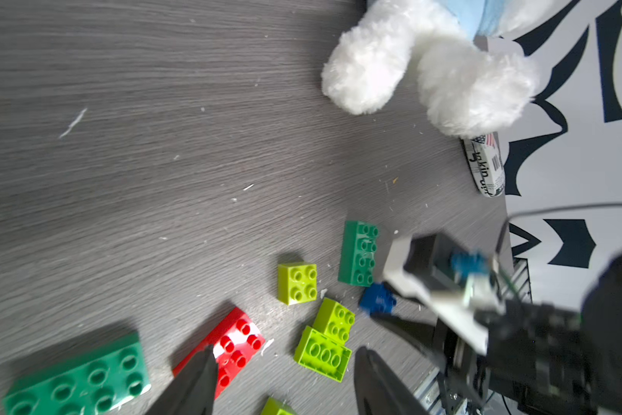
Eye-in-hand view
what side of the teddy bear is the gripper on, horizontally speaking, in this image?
left
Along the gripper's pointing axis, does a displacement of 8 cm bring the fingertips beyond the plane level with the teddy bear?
no
